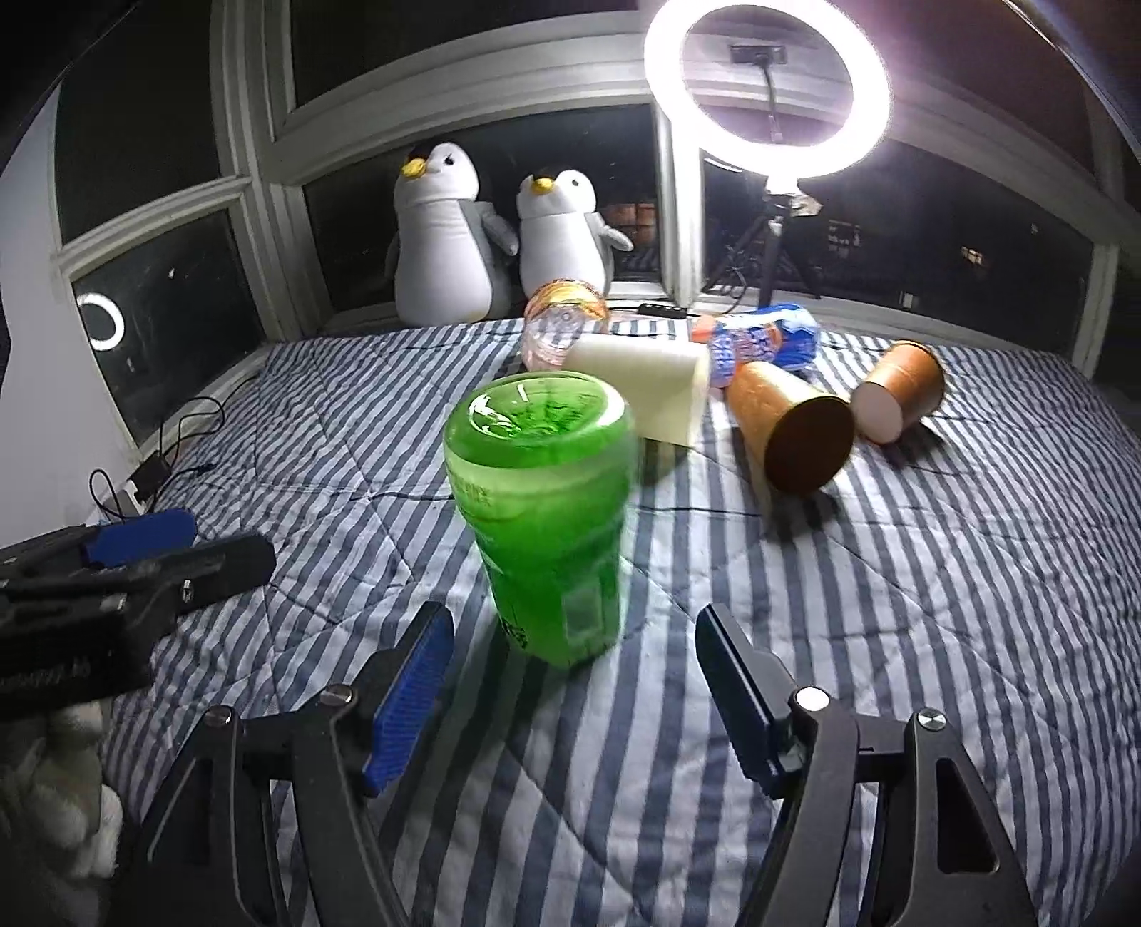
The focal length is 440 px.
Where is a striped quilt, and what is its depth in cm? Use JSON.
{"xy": [556, 793], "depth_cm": 14.9}
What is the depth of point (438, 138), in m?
0.440
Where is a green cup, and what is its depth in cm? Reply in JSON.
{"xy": [540, 452], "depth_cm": 12.8}
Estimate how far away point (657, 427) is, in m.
0.299
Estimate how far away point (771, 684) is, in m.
0.075
